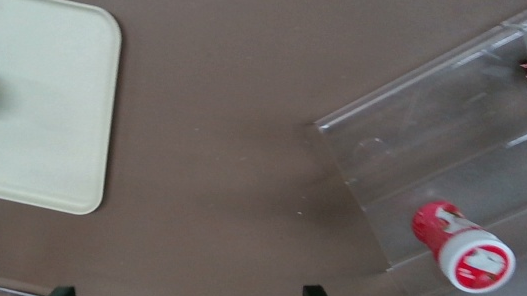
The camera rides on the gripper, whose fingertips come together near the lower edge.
Operator: What is the separation between the fingertips and the beige tray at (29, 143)? Answer in a sentence.
Robot: The straight-line distance between the gripper tips and the beige tray is 42.4 cm.
